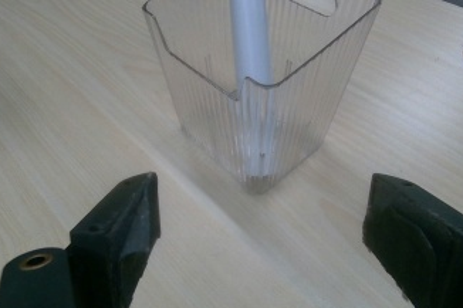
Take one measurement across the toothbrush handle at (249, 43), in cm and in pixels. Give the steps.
True size ≈ 2.1 cm
Opposite edges: (235, 44), (267, 42)
Size in pixels = √((267 − 235)² + (44 − 42)²) = 32 px
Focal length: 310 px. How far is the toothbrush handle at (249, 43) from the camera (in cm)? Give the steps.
Depth = focal length × true size ÷ size in pixels = 310 × 2.1 ÷ 32 = 20.3 cm
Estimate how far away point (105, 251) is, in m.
0.065
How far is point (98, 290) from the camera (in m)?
0.067
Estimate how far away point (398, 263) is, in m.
0.082
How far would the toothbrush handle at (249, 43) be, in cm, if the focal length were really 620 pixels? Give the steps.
Depth = focal length × true size ÷ size in pixels = 620 × 2.1 ÷ 32 = 40.7 cm
